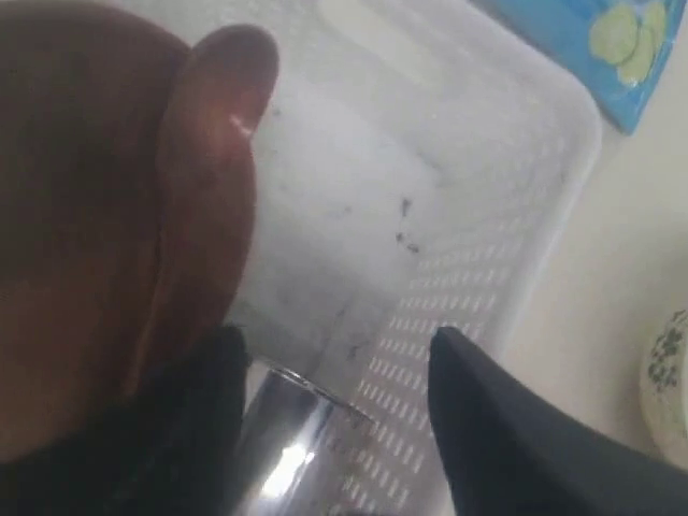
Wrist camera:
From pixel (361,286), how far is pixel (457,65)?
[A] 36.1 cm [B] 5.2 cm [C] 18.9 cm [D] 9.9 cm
D
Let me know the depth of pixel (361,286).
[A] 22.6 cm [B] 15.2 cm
A
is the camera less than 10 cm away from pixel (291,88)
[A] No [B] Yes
A
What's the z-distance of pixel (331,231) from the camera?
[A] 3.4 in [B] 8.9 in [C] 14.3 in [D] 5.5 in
B
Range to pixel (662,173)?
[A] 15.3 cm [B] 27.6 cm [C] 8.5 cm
B
